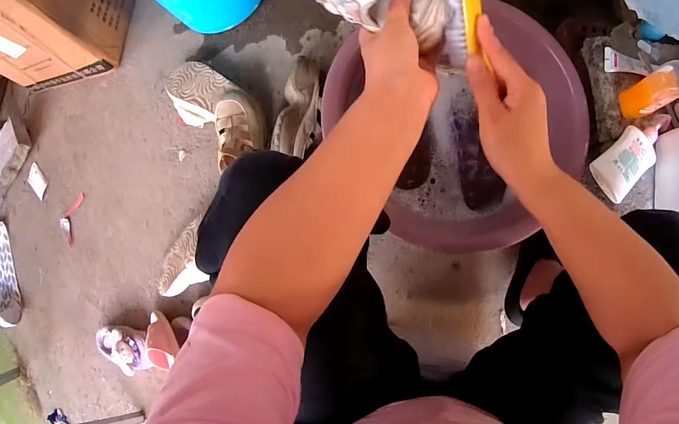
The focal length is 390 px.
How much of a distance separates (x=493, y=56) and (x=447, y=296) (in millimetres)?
571

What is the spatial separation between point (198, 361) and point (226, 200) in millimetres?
144

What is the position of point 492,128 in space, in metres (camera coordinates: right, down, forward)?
(0.114, -0.061, 0.266)

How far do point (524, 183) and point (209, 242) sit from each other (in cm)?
26.2

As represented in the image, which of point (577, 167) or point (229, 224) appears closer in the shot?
point (229, 224)

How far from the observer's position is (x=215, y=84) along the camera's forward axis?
789mm

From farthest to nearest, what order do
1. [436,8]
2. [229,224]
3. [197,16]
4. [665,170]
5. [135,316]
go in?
1. [135,316]
2. [197,16]
3. [665,170]
4. [229,224]
5. [436,8]

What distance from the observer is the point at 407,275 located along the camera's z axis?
2.466 feet

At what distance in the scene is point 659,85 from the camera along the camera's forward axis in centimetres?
39.7

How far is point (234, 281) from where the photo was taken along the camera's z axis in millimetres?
265

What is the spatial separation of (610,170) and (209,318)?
585 millimetres

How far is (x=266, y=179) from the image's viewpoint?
30.9 cm

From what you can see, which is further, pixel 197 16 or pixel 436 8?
pixel 197 16

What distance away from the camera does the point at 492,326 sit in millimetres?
728

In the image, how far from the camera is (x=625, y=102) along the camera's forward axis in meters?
0.49

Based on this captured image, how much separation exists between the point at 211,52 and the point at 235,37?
71 millimetres

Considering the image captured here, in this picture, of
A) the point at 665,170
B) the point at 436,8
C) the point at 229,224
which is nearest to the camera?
the point at 436,8

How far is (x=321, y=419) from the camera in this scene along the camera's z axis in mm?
337

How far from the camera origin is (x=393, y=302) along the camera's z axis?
754 millimetres

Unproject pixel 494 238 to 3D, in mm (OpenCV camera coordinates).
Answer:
(252, 50, 599)

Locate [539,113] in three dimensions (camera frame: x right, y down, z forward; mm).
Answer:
(151, -71, 256)

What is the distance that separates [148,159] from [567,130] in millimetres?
894
